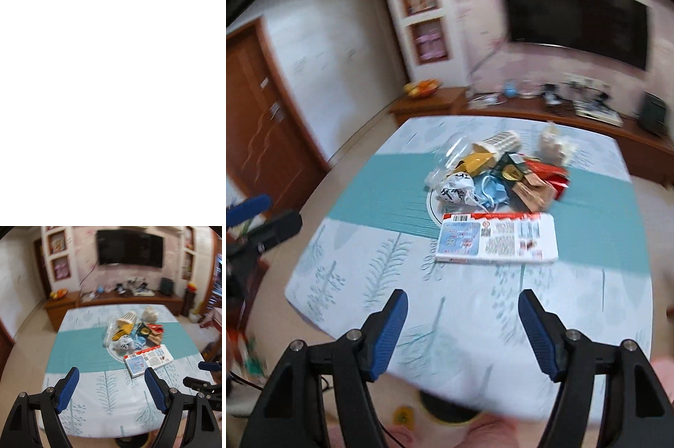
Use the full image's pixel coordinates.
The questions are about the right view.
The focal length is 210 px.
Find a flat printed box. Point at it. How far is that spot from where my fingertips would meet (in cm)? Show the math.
Where the fingertips would meet: at (464, 294), depth ≈ 12.9 cm
Flat printed box: at (498, 237), depth ≈ 30.7 cm
Ahead = object depth − fingertip depth = 30.7 − 12.9 = 17.8 cm
Right of the fingertips ≈ 5.2 cm
Down from the fingertips ≈ -3.4 cm
Distance = √(ahead² + right² + down²) = √(17.8² + 5.2² + (-3.4)²) = 18.9 cm
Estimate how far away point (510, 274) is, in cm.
28.6
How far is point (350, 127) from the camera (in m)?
1.997
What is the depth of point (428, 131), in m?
0.553
